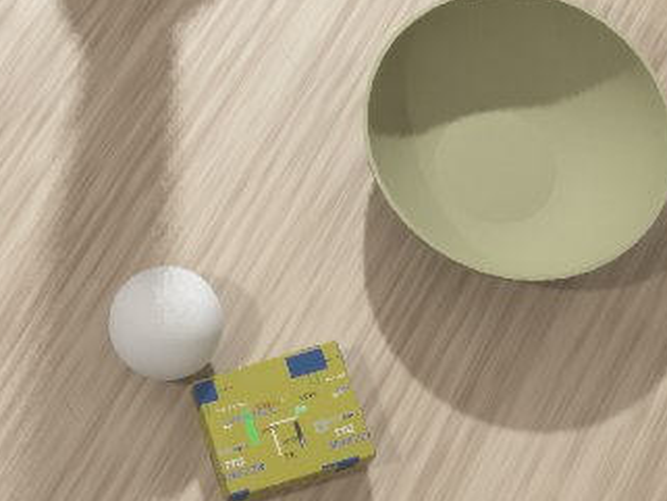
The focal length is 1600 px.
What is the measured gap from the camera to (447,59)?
1.026 m

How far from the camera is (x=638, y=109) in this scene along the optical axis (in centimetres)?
101.3

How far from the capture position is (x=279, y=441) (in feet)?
3.008

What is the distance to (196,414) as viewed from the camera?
943 mm

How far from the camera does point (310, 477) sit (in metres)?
0.921

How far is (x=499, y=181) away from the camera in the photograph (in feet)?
3.358

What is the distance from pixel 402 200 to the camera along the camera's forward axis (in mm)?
987

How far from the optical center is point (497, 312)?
99.8cm
